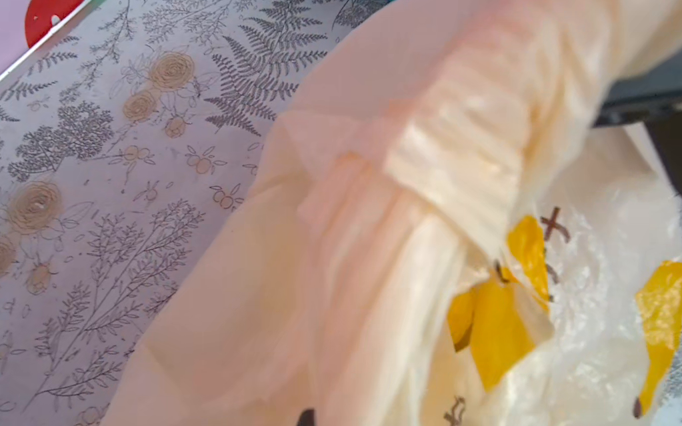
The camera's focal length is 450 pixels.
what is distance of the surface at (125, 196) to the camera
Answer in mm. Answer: 339mm.
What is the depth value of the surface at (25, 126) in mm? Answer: 365mm.
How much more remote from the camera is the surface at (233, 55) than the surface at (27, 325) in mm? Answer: 83mm.
